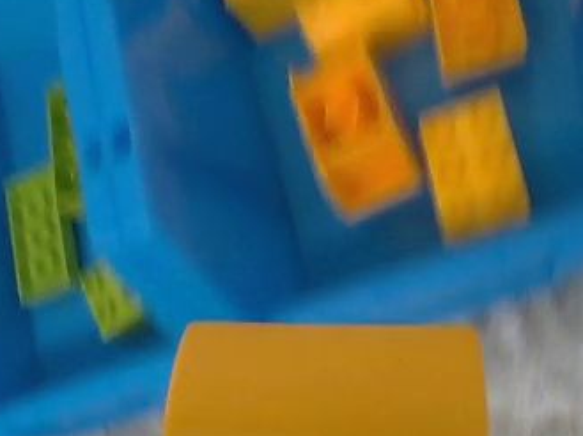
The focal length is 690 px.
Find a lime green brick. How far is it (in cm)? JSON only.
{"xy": [43, 245], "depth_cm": 34.0}
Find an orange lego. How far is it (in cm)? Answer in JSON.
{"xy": [358, 147], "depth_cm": 25.2}
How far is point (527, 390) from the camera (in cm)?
25.9
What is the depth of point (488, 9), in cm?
25.8
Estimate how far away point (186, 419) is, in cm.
6.7
